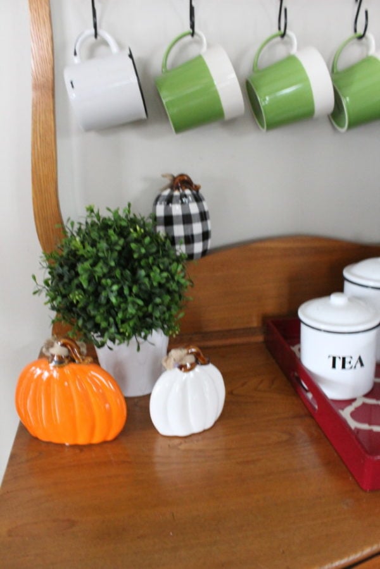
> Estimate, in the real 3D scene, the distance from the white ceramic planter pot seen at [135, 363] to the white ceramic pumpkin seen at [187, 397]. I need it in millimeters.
It comes to 111 millimeters.
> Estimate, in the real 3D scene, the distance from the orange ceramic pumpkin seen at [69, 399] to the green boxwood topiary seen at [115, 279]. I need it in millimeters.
It comes to 161 millimeters.
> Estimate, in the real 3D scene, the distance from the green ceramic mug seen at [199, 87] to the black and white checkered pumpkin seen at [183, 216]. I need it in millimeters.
It comes to 182 millimeters.
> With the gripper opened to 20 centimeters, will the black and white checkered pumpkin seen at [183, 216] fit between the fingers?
yes
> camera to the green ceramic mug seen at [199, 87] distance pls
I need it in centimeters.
108 centimeters or so.
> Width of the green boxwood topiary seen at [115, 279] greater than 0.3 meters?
no
